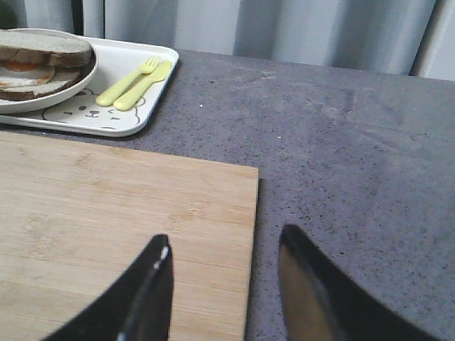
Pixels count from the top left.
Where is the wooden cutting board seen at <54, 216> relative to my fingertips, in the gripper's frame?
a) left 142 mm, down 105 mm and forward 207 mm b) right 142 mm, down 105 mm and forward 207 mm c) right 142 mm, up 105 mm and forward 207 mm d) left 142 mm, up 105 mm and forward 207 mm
a)
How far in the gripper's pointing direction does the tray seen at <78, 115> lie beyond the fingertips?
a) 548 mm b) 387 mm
b)
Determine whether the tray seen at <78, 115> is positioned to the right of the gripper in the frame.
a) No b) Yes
a)
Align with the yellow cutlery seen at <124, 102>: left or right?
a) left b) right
a)
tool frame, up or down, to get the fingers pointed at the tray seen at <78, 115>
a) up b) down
b)
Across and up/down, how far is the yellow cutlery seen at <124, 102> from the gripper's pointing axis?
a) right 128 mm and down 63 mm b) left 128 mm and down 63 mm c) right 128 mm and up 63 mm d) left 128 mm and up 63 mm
b)
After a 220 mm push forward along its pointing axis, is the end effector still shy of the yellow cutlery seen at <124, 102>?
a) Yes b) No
a)
